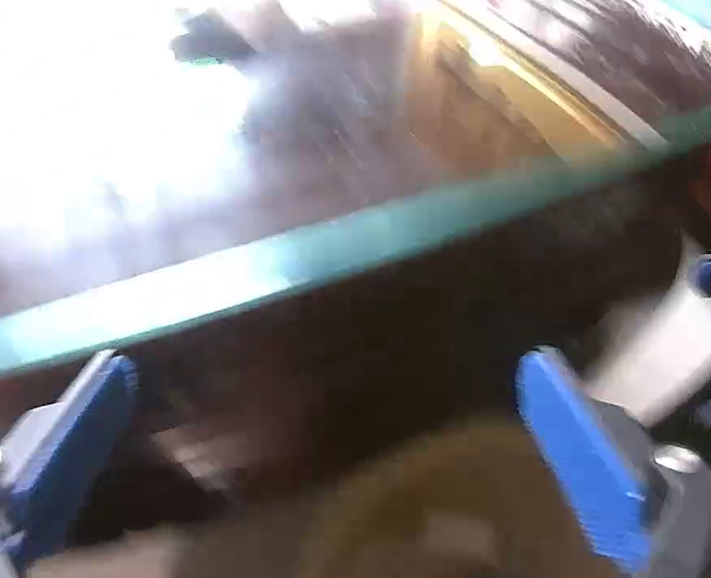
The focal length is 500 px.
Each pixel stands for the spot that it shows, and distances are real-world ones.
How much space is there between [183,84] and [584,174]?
204 millimetres

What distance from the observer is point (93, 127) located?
0.205 m

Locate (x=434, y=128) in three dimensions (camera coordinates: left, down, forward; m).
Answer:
(-0.037, -0.072, 0.216)

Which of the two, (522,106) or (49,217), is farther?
(522,106)

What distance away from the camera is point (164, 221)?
6.83 inches

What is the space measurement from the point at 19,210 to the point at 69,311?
63 mm

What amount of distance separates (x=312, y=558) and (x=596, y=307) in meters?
0.297

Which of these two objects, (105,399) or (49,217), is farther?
(49,217)

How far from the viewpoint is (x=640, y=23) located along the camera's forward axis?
13.48 inches

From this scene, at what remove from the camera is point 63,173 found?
185mm

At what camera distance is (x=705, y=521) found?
5.6 cm

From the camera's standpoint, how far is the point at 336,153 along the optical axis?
7.94 inches

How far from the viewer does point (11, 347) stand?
0.444ft

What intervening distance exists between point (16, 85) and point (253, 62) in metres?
0.149

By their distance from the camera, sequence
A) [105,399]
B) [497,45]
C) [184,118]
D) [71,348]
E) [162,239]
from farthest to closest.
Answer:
1. [497,45]
2. [184,118]
3. [162,239]
4. [71,348]
5. [105,399]

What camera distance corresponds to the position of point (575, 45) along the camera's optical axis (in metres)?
0.289

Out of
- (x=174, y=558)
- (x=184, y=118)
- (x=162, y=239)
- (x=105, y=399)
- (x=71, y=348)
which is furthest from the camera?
(x=174, y=558)

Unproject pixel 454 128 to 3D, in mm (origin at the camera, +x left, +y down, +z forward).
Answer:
(-46, -73, 218)

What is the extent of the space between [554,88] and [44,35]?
1.128 ft

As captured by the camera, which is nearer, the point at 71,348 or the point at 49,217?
the point at 71,348

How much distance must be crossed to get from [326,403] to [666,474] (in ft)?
0.790

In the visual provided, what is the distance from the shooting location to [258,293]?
6.23 inches

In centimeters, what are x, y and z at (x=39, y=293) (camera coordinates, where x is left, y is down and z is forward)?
(10.9, 0.5, 14.9)
